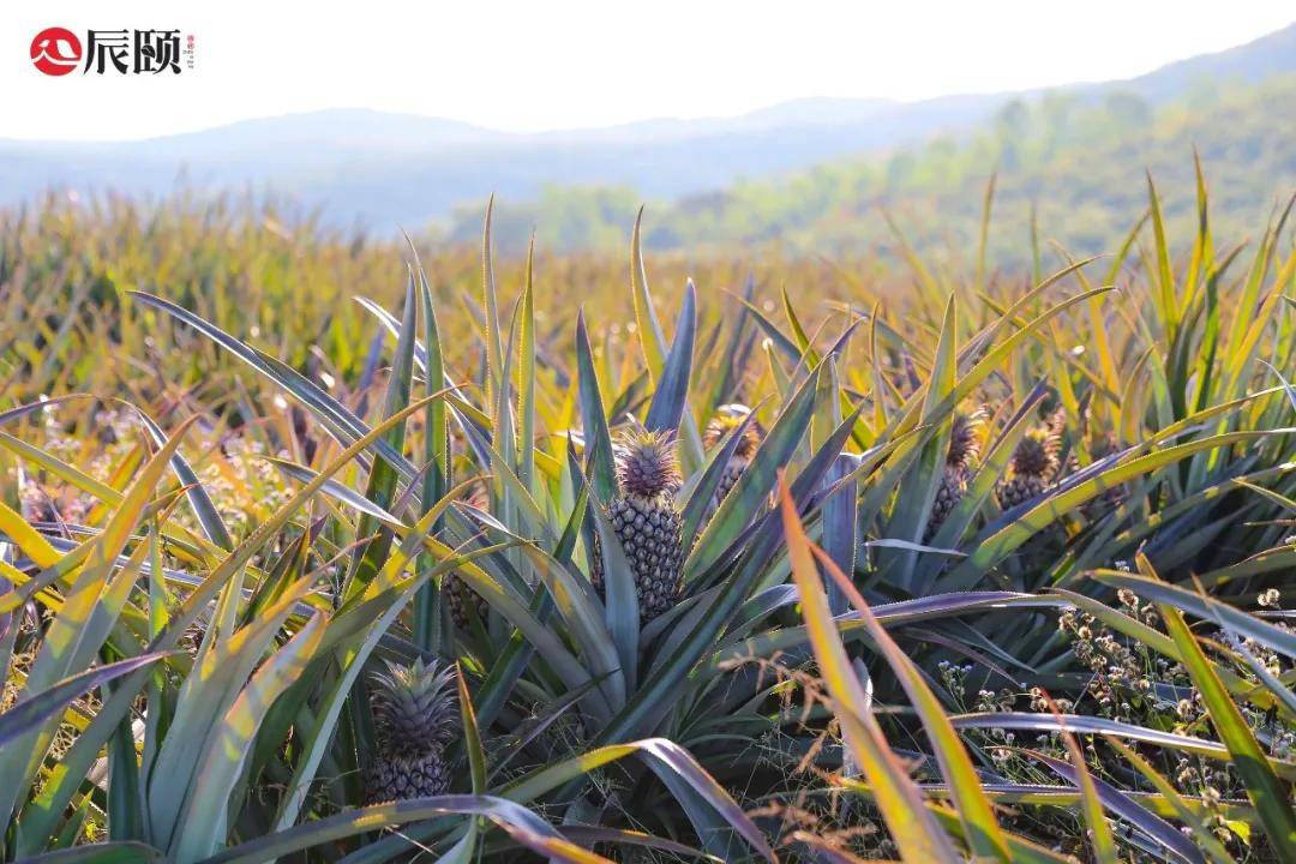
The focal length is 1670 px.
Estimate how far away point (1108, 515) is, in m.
2.47
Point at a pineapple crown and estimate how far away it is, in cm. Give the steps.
Pixel: (414, 709)
Endpoints: (407, 756), (420, 658)
Size in pixels = √((420 − 407)² + (756 − 658)²) = 99 px
Physical size ≈ 10.9 cm
Distance = focal length × physical size / size in pixels = 1670 × 10.9 / 99 = 183.9 cm
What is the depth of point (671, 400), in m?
2.42
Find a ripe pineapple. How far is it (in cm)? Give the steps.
Pixel: (647, 521)
Endpoints: (645, 432), (651, 619)
Size in pixels = √((651 − 645)² + (619 − 432)²) = 187 px
Physical size ≈ 23.2 cm
Distance = focal length × physical size / size in pixels = 1670 × 23.2 / 187 = 207.2 cm
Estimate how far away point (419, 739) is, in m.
1.83
